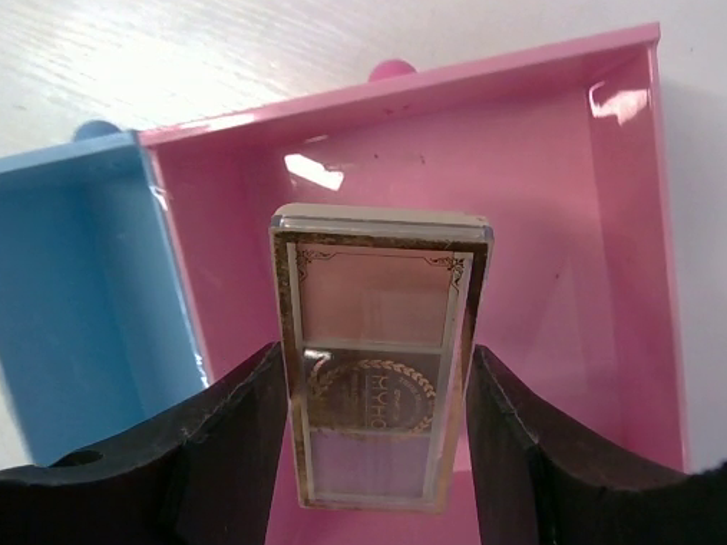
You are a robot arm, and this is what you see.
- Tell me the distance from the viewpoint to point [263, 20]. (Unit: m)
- Roughly 0.230 m.
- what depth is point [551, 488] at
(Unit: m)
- Maybe 0.064 m.
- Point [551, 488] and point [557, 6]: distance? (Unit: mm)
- The distance is about 204 mm.
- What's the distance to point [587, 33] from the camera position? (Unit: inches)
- Maybe 8.4 in.
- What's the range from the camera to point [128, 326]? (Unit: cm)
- About 26.2 cm from the camera.
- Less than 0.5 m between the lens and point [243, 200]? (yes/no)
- yes
